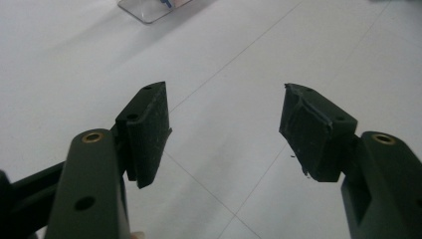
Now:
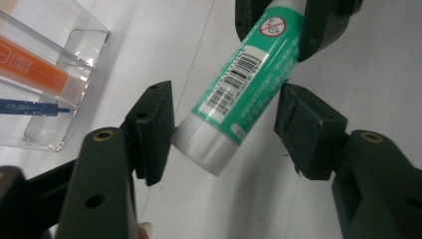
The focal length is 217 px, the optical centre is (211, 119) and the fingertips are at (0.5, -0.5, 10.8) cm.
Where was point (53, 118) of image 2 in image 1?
[155, 3]
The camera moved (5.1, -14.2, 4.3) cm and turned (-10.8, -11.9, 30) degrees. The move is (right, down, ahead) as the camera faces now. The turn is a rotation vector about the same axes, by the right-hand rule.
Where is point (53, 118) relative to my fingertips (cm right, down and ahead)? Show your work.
Match in image 1: (155, 3)
Lens distortion: small
With the camera's turn undone = (155, 3) rotated by (10.8, 11.9, -30) degrees = (133, -8)
Shift in y = -8 - 118 = -126 px
Pixels from centre = -8 - 119 = -127 px
Depth = (focal length · move down - pixels from centre · move ahead) / shift = (217 · (-14.2) - (-127) · 4.3) / (-126) = (-3081.4 - (-546.1)) / (-126) = -2535.3 / (-126) = 20.1 cm
Right of the camera ≈ -14.8 cm
Down from the camera ≈ -0.2 cm
Offset = (right, down, depth) - fingertips = (-14.8, -0.2, 20.1) - (0.5, -0.5, 10.8) = (-15.3, 0.3, 9.3) cm
Would the fingertips close on that exact spot? no
